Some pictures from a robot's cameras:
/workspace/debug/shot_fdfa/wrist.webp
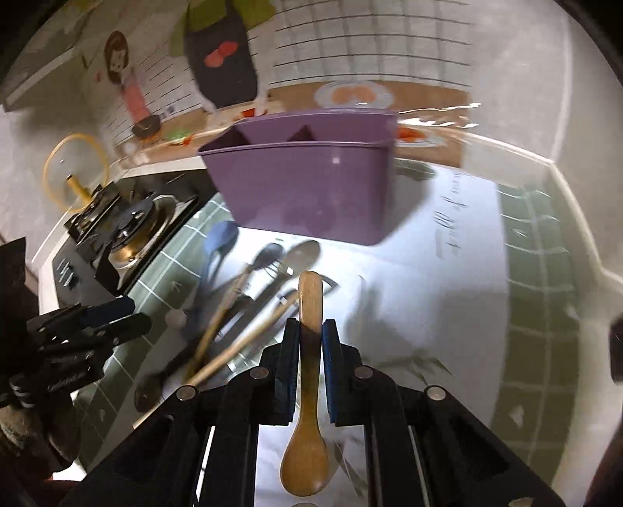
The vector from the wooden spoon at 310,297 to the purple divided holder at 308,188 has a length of 11.3cm.
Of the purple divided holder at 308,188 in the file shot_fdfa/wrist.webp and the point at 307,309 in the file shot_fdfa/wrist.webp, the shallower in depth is the point at 307,309 in the file shot_fdfa/wrist.webp.
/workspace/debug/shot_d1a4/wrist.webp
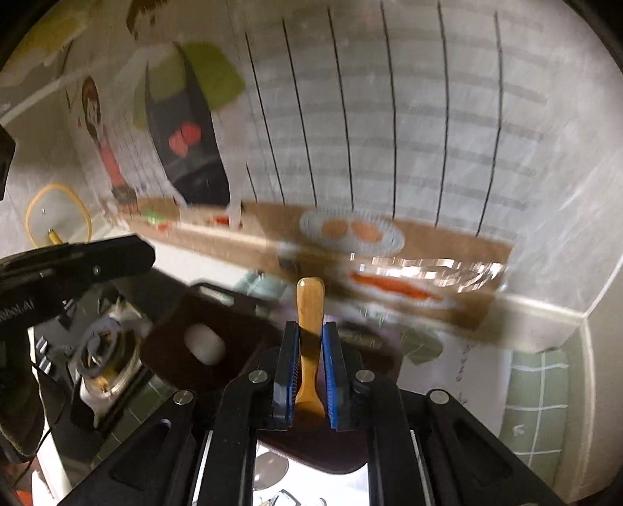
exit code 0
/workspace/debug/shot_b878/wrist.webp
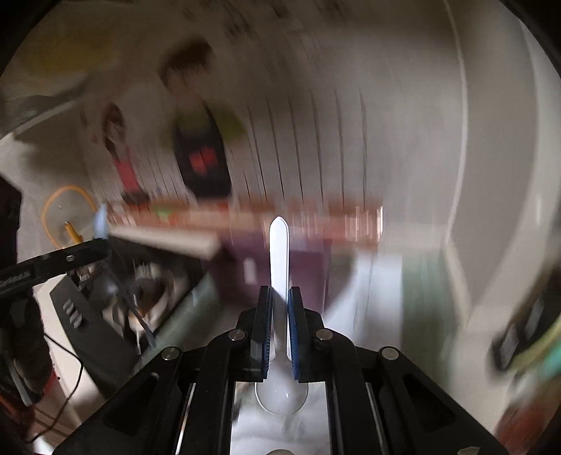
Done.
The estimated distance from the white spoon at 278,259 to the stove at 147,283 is 41.7cm.
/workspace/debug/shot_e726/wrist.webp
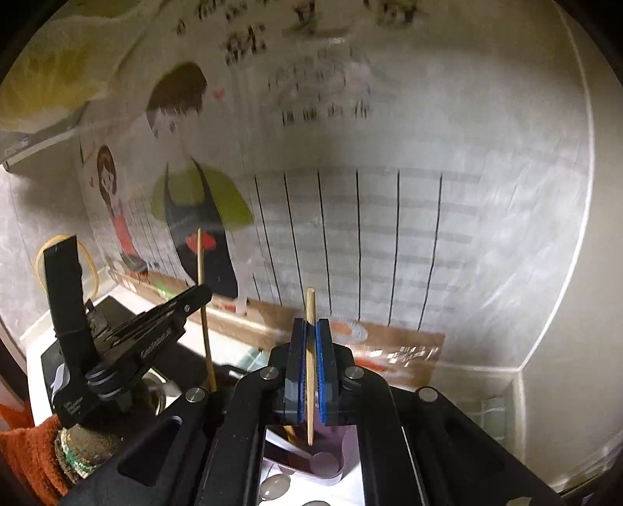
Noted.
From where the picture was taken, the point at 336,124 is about 20.2cm away.
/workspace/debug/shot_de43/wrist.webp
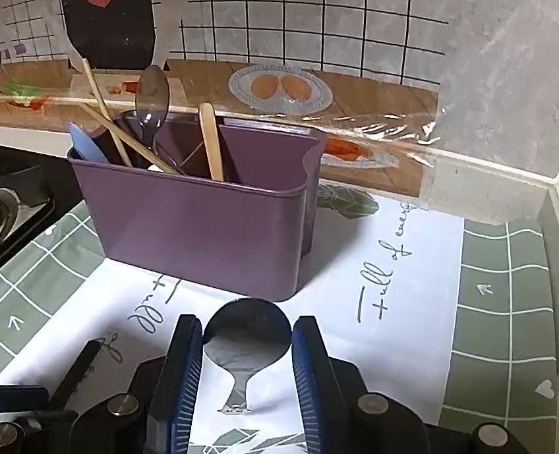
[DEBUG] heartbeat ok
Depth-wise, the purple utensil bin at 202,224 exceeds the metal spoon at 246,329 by 13.1cm.
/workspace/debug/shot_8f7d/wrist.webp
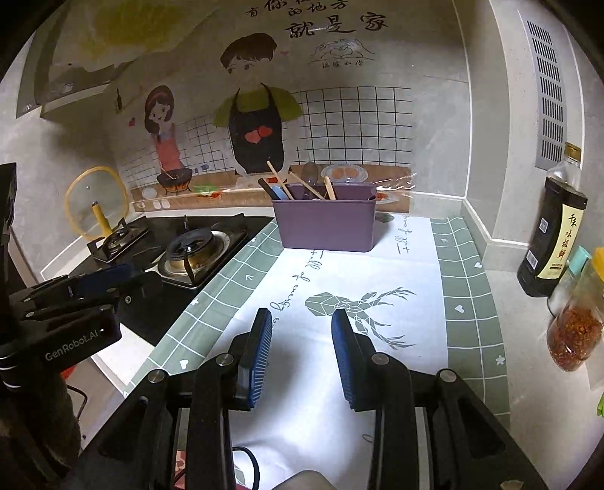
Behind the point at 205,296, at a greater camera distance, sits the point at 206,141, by 26.2cm.
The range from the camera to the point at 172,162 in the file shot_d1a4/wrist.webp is 31.8cm.
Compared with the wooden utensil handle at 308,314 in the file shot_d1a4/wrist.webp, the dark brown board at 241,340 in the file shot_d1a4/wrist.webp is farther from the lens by 5.1cm.
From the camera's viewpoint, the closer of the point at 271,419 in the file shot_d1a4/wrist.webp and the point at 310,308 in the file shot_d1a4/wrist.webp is the point at 271,419 in the file shot_d1a4/wrist.webp.
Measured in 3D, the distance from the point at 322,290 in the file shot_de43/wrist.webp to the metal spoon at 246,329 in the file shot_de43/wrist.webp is 17.9cm.
